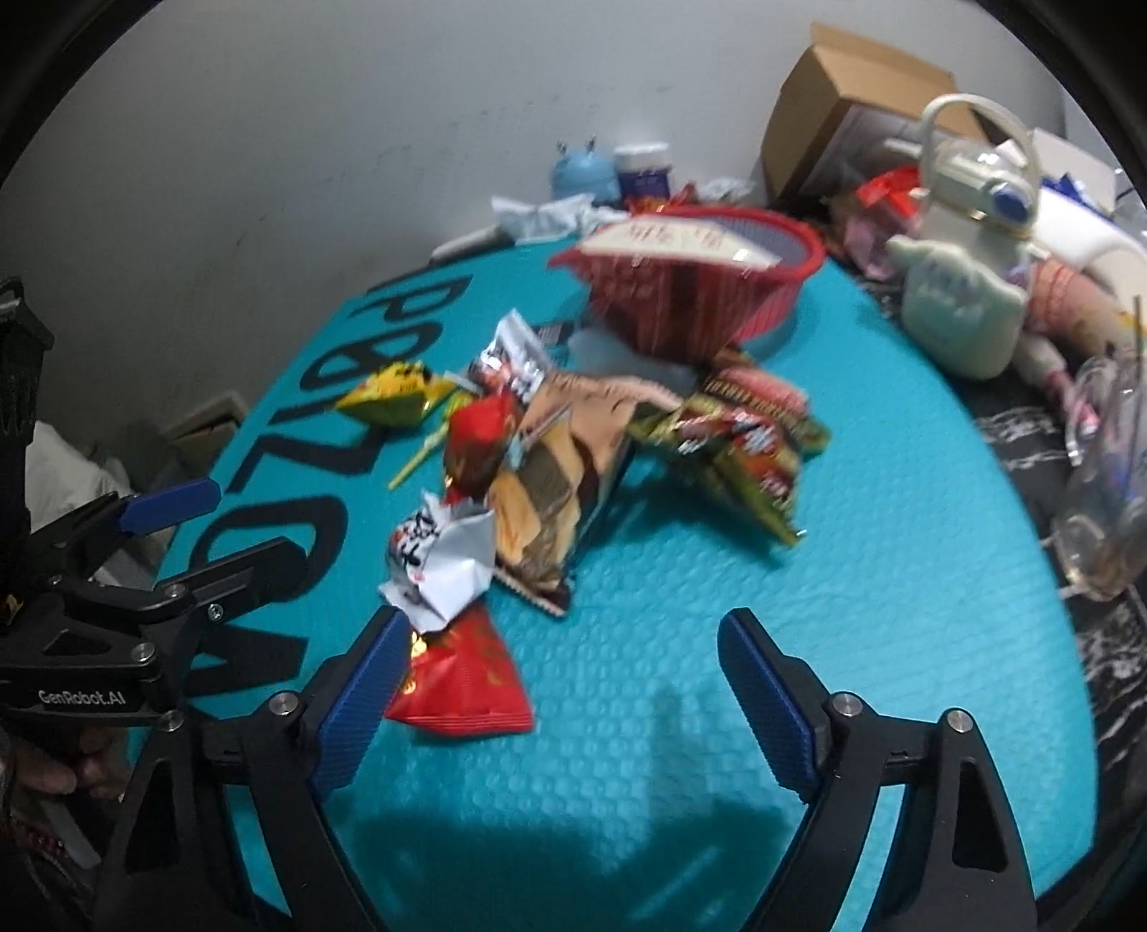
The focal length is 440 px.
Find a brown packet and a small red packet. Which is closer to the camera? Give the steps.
Brown packet: at (559, 474), depth ≈ 17.8 cm
Small red packet: at (459, 687), depth ≈ 13.9 cm
Depths: 13.9 < 17.8
Closer: small red packet
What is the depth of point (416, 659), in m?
0.143
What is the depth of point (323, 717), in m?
0.066
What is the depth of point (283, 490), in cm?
28.1
